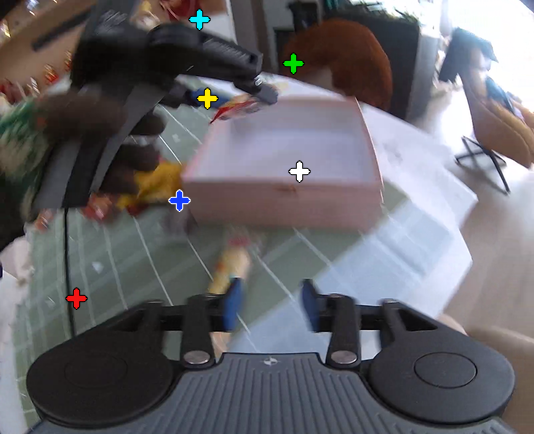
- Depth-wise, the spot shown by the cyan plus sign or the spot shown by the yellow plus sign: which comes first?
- The spot shown by the yellow plus sign.
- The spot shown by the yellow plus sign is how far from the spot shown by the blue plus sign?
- 133 mm.
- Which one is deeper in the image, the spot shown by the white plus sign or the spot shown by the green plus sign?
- The spot shown by the green plus sign.
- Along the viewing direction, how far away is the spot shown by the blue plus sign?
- 299 mm.
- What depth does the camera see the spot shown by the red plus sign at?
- 228 mm.
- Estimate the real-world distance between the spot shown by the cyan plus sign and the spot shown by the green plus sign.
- 665 mm.
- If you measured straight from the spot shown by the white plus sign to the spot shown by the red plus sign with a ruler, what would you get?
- 331 mm.
